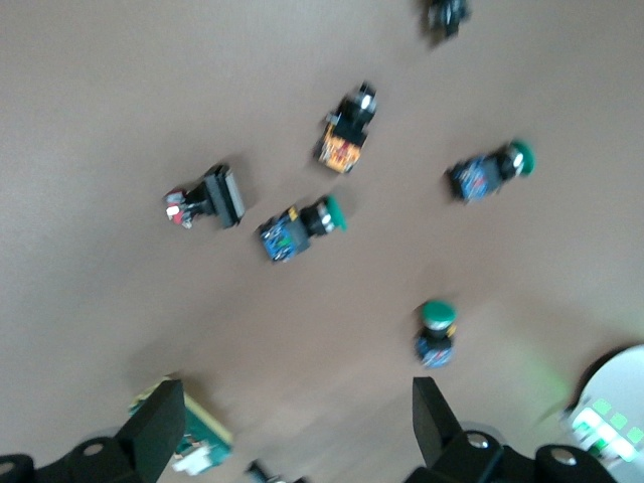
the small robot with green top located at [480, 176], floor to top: 3 cm.
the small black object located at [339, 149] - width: 4 cm.
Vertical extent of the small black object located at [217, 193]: 3 cm.
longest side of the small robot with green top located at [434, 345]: 8 cm.
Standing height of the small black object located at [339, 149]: 3 cm.
